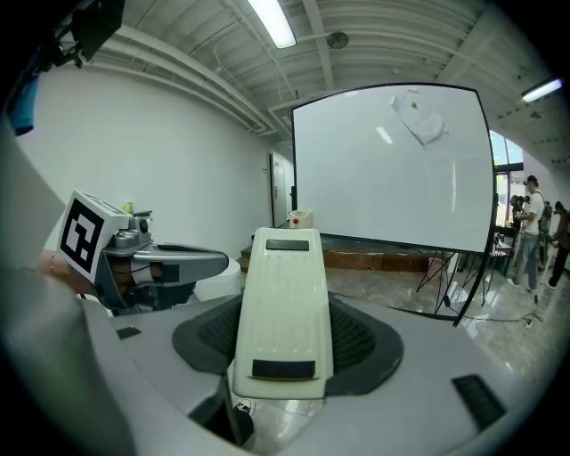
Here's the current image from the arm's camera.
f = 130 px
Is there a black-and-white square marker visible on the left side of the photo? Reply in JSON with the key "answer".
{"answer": "yes"}
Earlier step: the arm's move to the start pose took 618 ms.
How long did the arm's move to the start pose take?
It took 618 ms.
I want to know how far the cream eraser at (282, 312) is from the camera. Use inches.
3.1 in.
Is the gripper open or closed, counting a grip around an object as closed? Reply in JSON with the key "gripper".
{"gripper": "closed"}
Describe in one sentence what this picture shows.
A wide-angle wrist camera view shows a gripper with a pale, cream-coloured object between its dark pads, facing a whiteboard in a room with white walls, with people off to the right.
